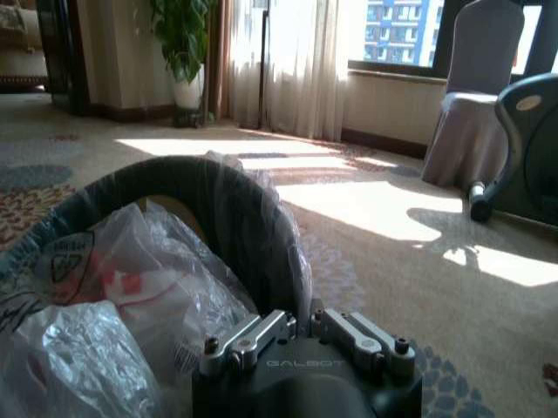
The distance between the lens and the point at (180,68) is 2.4 m.
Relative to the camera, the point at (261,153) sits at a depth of 2.1 m.
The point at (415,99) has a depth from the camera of 2.4 m.
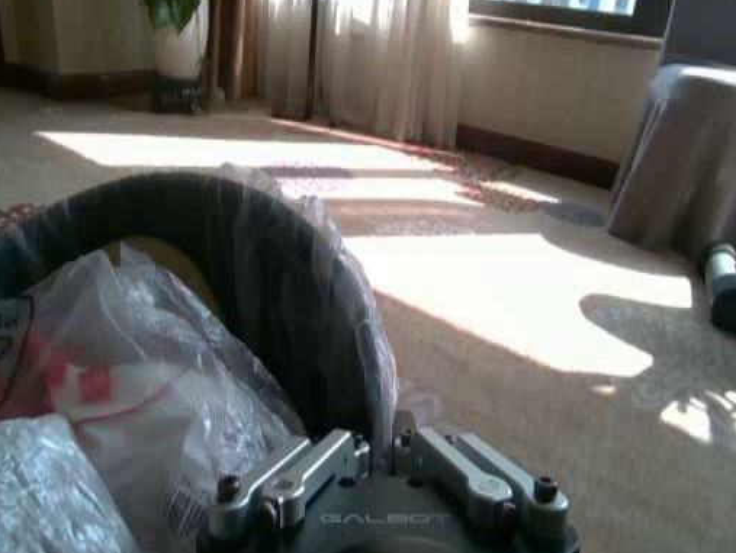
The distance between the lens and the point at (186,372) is 0.2 m.
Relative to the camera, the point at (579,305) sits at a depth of 1.2 m.
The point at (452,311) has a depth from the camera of 1.1 m.
